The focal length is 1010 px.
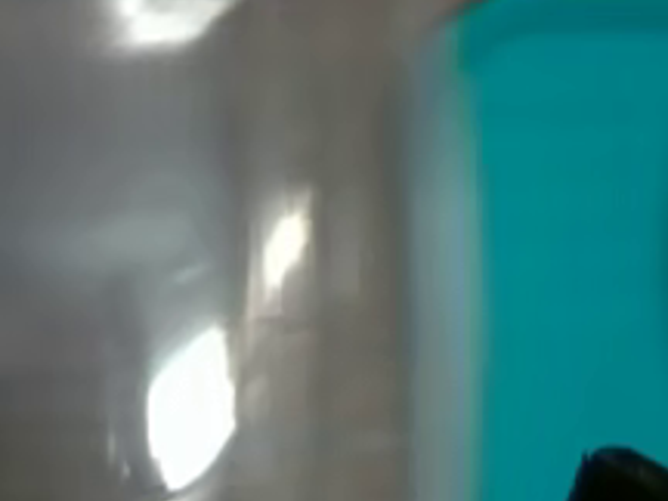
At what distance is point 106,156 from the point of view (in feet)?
0.918

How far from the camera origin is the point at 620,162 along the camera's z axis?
32.6 centimetres

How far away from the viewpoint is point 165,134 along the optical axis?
0.285m

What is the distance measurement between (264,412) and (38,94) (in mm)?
109

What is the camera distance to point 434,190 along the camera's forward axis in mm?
305

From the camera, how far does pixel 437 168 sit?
306mm

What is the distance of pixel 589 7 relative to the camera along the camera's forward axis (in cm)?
32.2

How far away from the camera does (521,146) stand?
1.037 ft

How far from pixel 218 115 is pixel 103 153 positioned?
0.115ft

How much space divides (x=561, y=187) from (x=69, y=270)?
14.7 centimetres

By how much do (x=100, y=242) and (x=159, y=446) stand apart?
5.8 centimetres

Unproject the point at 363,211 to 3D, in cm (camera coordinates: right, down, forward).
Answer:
(0.7, -1.2, 30.0)

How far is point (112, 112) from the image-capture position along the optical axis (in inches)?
11.06

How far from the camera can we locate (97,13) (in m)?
0.281

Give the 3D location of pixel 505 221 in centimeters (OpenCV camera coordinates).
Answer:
(4.7, -0.9, 31.3)

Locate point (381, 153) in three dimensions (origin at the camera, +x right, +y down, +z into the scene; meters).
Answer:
(0.012, -0.029, 0.304)

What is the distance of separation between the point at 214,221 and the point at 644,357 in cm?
13.1

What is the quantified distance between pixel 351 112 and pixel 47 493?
5.41 inches
